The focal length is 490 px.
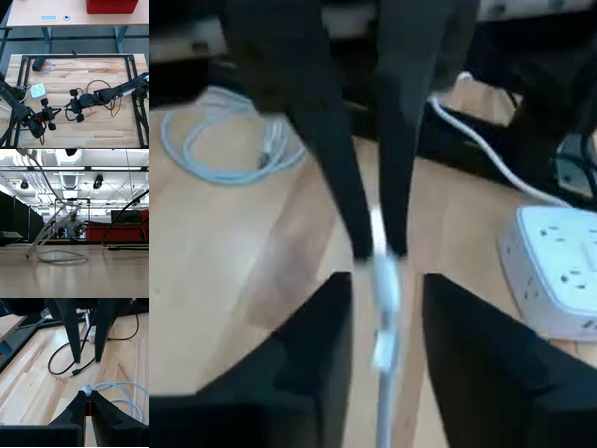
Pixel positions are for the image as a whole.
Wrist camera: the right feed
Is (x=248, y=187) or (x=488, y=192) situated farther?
(x=488, y=192)

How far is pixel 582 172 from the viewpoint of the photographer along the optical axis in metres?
0.505

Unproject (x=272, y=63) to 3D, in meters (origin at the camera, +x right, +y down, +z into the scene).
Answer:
(-0.029, -0.047, 0.141)

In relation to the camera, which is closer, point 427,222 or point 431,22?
point 431,22

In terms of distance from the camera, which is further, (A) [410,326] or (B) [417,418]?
(A) [410,326]

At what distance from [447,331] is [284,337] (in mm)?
29

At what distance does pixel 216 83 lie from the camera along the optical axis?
48.9cm

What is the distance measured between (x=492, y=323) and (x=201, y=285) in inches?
11.83

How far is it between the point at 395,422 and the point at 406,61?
0.245 m

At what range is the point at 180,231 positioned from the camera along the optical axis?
0.369m

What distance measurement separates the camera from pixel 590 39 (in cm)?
18.3

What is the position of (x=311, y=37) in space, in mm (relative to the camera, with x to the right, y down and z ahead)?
(-18, -53, 139)

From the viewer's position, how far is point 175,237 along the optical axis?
1.198ft

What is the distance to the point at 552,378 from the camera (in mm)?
64

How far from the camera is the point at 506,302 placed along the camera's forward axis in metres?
0.403

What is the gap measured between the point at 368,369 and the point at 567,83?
279 mm

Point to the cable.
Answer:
(382, 319)

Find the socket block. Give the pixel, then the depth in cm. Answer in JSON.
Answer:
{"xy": [578, 269], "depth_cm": 38.8}

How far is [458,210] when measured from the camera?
46.2 centimetres
